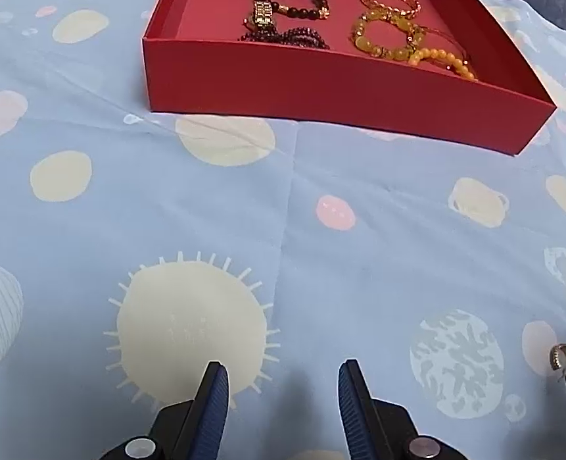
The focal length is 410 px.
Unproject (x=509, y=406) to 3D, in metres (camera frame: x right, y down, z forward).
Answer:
(0.105, 0.079, 0.153)

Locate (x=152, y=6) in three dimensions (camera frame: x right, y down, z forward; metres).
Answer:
(-0.101, -0.177, 0.273)

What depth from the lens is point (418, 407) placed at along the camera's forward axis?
149 millimetres

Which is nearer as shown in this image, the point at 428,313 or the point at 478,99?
the point at 428,313

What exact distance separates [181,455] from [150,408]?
0.068 m

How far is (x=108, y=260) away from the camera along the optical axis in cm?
16.2

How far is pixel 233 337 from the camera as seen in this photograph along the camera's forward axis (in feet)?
0.505

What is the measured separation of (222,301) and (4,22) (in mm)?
312

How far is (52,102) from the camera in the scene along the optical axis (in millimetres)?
206

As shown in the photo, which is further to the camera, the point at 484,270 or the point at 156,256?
the point at 484,270

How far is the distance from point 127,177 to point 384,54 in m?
0.198

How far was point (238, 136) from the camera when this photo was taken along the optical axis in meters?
0.208

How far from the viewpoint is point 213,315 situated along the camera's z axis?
15.7 cm

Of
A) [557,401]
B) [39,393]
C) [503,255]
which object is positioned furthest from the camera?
[503,255]

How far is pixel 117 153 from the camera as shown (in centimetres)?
19.2

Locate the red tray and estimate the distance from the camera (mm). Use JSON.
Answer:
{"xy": [334, 91], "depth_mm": 203}

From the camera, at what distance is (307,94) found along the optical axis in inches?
8.07

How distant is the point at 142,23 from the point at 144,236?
184 mm
